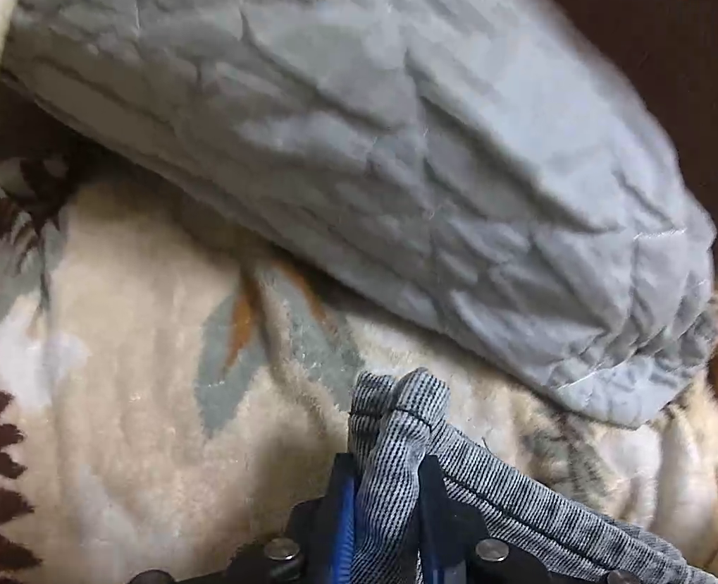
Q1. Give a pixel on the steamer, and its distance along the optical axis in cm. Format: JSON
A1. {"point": null, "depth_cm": null}

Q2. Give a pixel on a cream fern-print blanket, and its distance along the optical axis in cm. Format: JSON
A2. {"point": [91, 420], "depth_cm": 15.1}

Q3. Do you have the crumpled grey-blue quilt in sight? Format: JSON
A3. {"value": true}

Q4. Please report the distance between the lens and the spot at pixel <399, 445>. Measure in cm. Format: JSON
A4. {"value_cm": 10.8}

